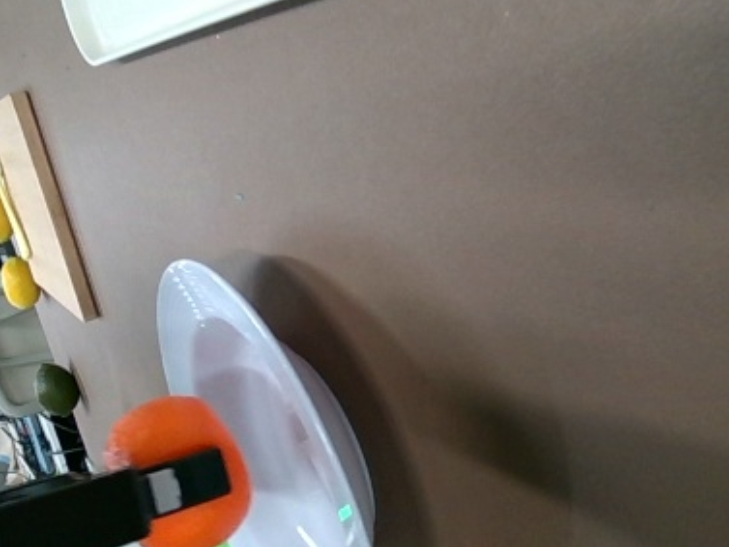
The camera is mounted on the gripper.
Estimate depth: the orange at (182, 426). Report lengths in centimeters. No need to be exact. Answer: 33 cm
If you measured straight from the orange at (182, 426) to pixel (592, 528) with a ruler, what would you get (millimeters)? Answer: 189 mm
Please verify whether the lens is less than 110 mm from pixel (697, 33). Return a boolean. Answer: false
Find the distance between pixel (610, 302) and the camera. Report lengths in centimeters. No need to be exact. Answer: 18 cm
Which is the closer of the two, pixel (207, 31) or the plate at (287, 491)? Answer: pixel (207, 31)
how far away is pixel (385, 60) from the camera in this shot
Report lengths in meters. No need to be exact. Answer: 0.23 m
